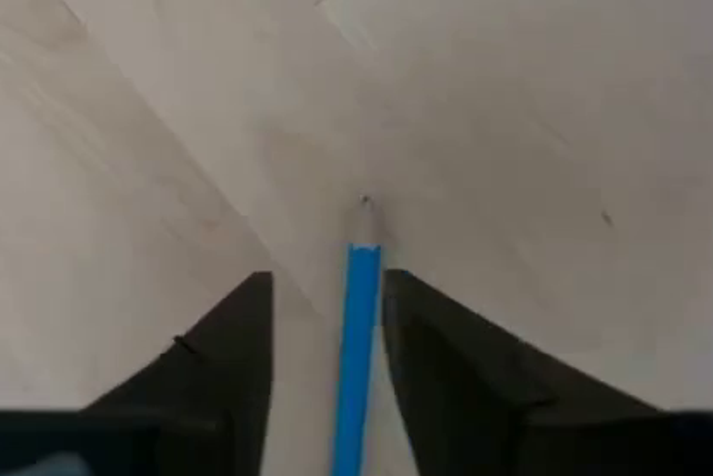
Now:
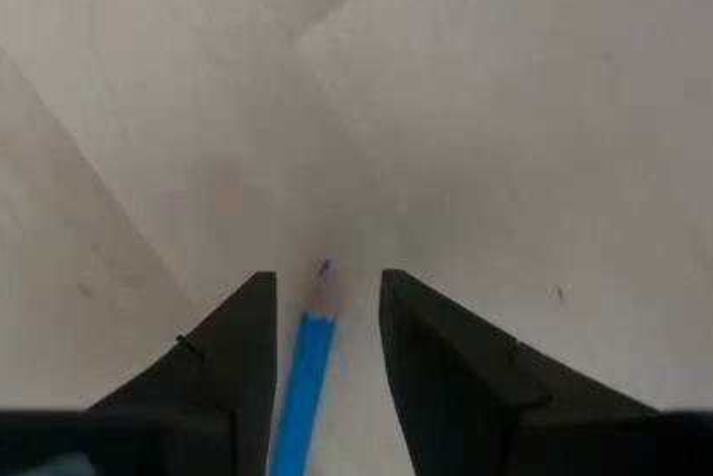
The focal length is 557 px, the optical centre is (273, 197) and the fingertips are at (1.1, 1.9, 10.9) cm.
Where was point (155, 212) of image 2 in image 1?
[225, 168]
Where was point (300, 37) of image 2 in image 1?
[323, 3]
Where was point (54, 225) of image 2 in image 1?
[150, 186]
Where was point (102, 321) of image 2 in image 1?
[191, 262]
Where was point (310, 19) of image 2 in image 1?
out of view
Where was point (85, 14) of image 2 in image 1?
[156, 11]
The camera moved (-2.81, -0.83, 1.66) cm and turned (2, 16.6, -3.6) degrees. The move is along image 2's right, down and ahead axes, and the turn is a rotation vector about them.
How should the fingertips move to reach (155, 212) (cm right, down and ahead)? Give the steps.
In image 1: (225, 168)
Lens distortion: small
Corrected for the turn = (225, 168) rotated by (-2, -16.6, 3.6) degrees = (55, 178)
Parallax in x = 55 - 155 = -100 px
Pixels from centre = 55 - 273 = -218 px
Depth = (focal length * move right - pixels from centre * move ahead) / parallax = (557 * (-2.81) - (-218) * 1.66) / (-100) = (-1565.17 - (-361.88)) / (-100) = -1203.29 / (-100) = 12.0 cm
Right of the camera = (x - centre x) * depth / focal length = (155 - 273) * 12.0 / 557 = -2.5 cm
Down from the camera = (y - centre y) * depth / focal length = (212 - 197) * 12.0 / 557 = 0.3 cm
Offset = (right, down, depth) - fingertips = (-2.5, 0.3, 12.0) - (1.1, 1.9, 10.9) = (-3.6, -1.6, 1.1) cm
Between the fingers? no
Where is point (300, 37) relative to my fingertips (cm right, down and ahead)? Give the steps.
In image 1: (323, 3)
Lens distortion: small
Corrected for the turn = (323, 3) rotated by (-2, -16.6, 3.6) degrees = (172, 21)
Parallax in x = 172 - 300 = -128 px
Pixels from centre = 172 - 273 = -101 px
Depth = (focal length * move right - pixels from centre * move ahead) / parallax = (557 * (-2.81) - (-101) * 1.66) / (-128) = (-1565.17 - (-167.66)) / (-128) = -1397.51 / (-128) = 10.9 cm
Right of the camera = (x - centre x) * depth / focal length = (300 - 273) * 10.9 / 557 = 0.5 cm
Down from the camera = (y - centre y) * depth / focal length = (37 - 197) * 10.9 / 557 = -3.1 cm
Offset = (right, down, depth) - fingertips = (0.5, -3.1, 10.9) - (1.1, 1.9, 10.9) = (-0.6, -5.0, 0.0) cm
Between the fingers? no
